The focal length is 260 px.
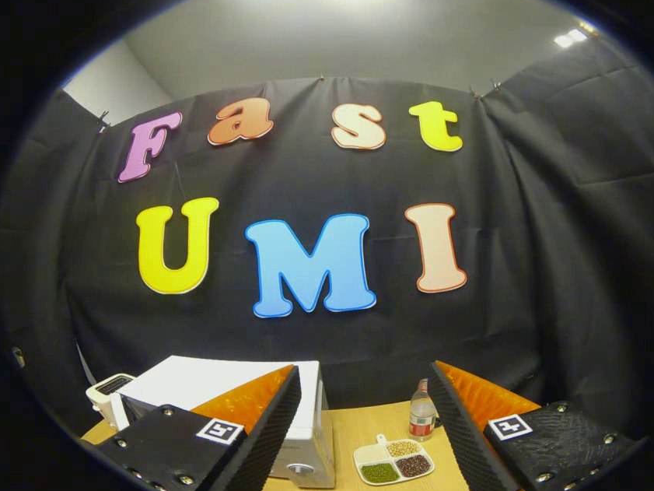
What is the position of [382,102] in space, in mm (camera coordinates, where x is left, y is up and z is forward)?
(-185, 615, 772)

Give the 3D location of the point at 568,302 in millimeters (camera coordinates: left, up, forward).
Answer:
(-687, -171, 441)

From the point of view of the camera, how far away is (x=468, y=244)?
0.684 metres

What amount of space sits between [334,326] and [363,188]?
45.6 cm

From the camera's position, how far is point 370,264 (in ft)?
2.237

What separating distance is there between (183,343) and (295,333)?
1.183 feet

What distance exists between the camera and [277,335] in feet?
2.119

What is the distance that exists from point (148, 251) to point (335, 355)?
2.209ft

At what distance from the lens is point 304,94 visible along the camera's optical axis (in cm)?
75.4

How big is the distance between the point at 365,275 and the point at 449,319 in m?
0.303

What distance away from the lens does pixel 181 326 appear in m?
0.619

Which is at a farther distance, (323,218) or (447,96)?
(447,96)

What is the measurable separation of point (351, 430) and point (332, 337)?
1.003 feet

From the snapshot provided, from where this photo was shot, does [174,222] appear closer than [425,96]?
Yes

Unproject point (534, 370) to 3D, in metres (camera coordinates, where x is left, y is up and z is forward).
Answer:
(-0.713, -0.486, 0.530)

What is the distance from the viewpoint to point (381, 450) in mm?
357

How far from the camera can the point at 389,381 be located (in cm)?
61.9

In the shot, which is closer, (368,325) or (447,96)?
(368,325)

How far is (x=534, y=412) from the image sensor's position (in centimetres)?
4.8

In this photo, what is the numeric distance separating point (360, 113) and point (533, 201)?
684mm

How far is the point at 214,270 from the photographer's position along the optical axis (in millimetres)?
653
